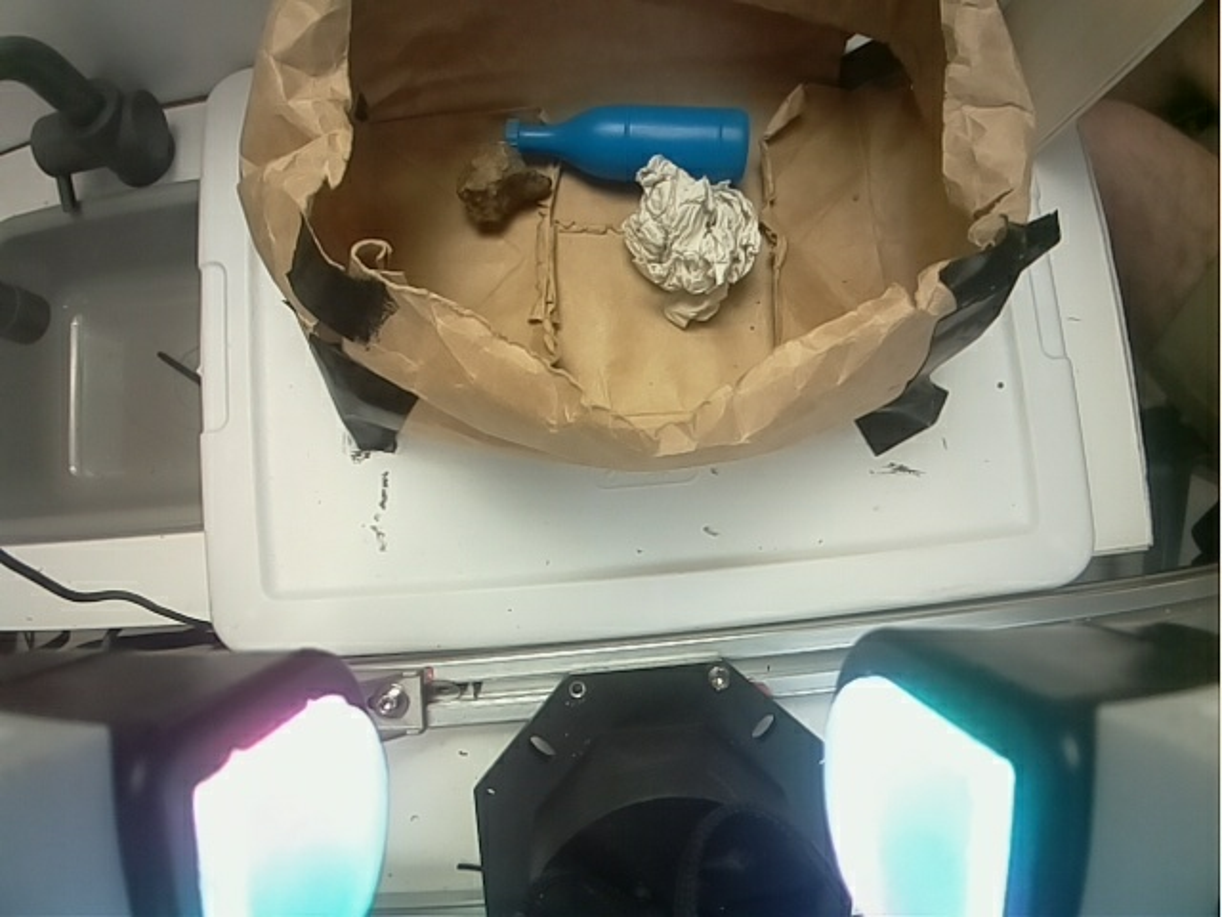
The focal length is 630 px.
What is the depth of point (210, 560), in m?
0.285
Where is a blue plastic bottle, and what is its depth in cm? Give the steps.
Location: (608, 142)
Endpoints: (508, 143), (747, 143)
Size in pixels = 747 - 508 = 239 px
Physical size ~ 10.6 cm
Distance from the camera = focal length * physical size / size in pixels = 630 * 10.6 / 239 = 27.9 cm
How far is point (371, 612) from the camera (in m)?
0.281
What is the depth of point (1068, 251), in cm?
28.9
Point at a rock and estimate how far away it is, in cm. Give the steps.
Location: (499, 186)
Endpoints: (470, 216), (522, 163)
Size in pixels = sqrt((522 - 470)**2 + (216 - 163)**2) = 74 px
Physical size ~ 3.2 cm
Distance from the camera = focal length * physical size / size in pixels = 630 * 3.2 / 74 = 27.2 cm
